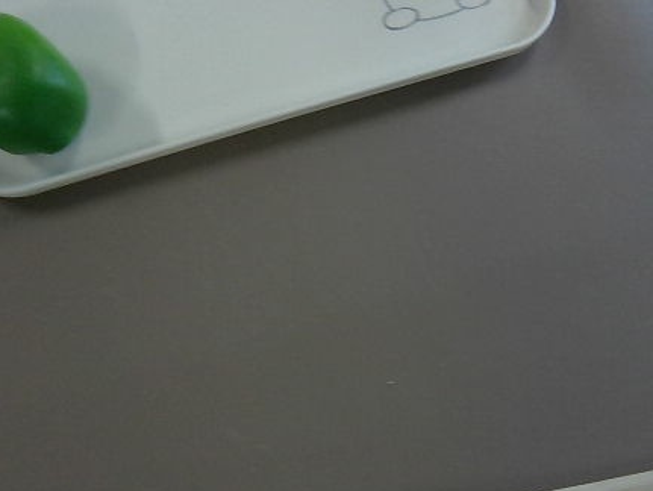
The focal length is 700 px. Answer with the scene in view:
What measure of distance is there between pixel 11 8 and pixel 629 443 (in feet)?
1.198

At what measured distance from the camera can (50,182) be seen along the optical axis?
1.093 ft

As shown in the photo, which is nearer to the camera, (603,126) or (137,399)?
(137,399)

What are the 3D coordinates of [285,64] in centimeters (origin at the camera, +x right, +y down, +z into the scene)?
(-2.0, -9.1, 35.9)

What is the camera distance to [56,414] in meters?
0.311

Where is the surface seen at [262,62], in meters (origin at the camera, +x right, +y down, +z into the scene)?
(-0.032, -0.092, 0.359)

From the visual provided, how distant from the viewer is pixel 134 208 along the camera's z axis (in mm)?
338

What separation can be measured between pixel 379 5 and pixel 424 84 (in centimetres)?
5.0

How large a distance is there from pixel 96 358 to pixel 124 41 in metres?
0.158

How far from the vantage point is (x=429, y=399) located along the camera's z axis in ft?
1.028

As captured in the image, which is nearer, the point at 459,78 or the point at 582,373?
the point at 582,373

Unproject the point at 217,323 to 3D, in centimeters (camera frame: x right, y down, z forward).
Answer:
(-4.9, 3.5, 32.3)

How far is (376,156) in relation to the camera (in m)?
0.347

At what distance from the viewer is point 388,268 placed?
33.1cm

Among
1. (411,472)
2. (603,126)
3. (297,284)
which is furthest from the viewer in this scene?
(603,126)

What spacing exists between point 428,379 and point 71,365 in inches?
6.18

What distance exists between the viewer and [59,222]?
0.336m

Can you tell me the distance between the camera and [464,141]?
1.149 ft

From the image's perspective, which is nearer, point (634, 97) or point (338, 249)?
point (338, 249)

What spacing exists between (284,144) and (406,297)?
9.7 centimetres

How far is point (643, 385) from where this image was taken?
12.41 inches

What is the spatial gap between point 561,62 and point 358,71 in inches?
4.25

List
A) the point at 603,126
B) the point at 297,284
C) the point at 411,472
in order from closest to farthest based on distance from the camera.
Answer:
the point at 411,472, the point at 297,284, the point at 603,126
